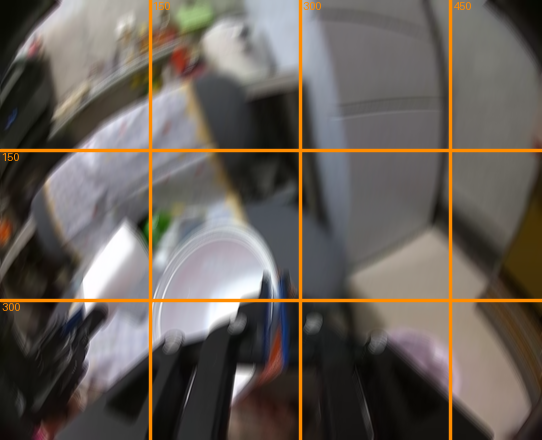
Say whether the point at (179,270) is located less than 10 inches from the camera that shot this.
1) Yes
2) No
1) Yes
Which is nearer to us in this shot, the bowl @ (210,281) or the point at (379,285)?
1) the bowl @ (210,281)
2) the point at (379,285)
1) the bowl @ (210,281)
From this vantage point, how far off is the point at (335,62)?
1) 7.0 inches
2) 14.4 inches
2) 14.4 inches
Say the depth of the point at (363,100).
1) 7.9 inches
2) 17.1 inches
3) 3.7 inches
2) 17.1 inches
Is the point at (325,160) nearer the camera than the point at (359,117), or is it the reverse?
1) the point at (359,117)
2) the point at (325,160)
1) the point at (359,117)
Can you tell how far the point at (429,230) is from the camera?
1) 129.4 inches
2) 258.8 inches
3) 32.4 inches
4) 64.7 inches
3) 32.4 inches
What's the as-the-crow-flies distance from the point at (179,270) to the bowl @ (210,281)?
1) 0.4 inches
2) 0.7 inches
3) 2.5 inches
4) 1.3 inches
4) 1.3 inches
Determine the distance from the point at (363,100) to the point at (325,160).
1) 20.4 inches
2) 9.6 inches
2) 9.6 inches
